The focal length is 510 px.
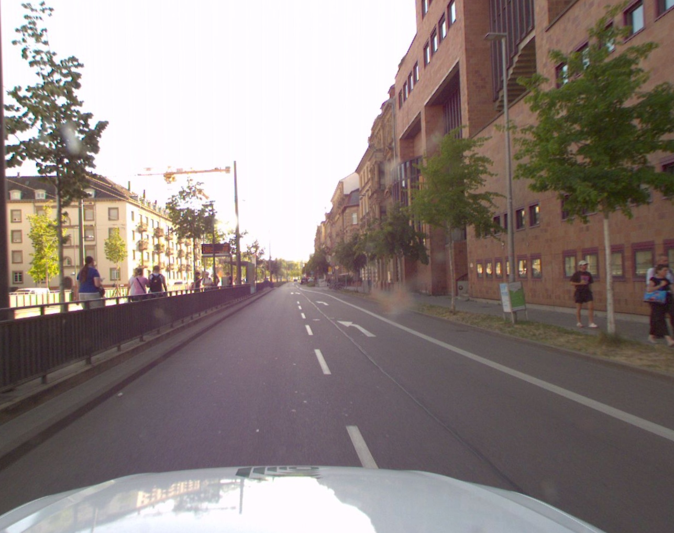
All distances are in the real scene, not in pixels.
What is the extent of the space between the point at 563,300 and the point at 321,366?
496 inches

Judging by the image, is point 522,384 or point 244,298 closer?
point 522,384

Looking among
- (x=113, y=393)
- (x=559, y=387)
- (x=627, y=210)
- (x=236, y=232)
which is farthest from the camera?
(x=236, y=232)

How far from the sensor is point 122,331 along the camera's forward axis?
8.75m

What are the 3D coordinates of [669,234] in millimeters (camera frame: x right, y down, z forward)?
(7998, -781, 13715)

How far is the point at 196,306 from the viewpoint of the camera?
1638 cm

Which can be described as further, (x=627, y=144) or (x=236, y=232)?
(x=236, y=232)

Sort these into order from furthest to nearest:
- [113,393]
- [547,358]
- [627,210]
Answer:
[627,210]
[547,358]
[113,393]

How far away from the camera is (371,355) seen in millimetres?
10460

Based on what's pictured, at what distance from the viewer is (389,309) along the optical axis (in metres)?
25.1

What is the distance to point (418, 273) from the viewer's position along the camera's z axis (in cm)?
4369

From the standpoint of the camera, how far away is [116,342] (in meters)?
8.44

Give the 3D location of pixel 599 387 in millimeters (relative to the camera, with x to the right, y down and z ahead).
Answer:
(3609, 1674, 7675)

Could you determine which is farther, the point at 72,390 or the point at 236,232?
the point at 236,232

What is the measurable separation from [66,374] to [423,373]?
17.7 ft

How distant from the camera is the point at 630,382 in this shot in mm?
7981

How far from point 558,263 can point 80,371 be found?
16.7m

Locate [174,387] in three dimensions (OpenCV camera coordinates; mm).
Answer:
(-2376, 1714, 7060)

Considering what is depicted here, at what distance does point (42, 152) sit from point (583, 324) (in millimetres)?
13384

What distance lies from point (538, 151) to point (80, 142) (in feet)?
29.7

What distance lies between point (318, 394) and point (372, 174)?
4740cm

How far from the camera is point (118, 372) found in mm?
7475

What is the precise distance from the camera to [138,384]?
23.4 feet
